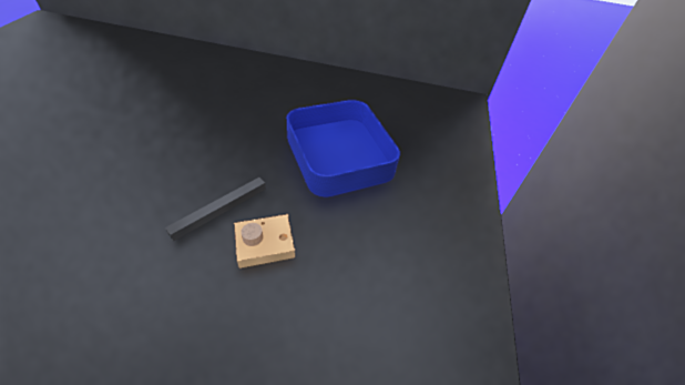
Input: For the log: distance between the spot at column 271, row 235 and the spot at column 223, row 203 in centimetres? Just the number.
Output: 9.1
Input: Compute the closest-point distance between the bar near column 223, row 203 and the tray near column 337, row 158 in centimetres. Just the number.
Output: 6.2
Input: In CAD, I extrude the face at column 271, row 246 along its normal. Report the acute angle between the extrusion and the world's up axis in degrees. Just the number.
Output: 0
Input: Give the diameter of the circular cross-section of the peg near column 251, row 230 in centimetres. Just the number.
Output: 2.6
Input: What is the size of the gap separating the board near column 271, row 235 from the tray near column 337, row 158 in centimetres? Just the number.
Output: 6.5
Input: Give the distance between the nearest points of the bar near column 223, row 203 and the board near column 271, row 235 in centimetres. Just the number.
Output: 3.8
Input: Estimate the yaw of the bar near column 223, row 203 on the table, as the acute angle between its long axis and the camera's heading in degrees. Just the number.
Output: 43
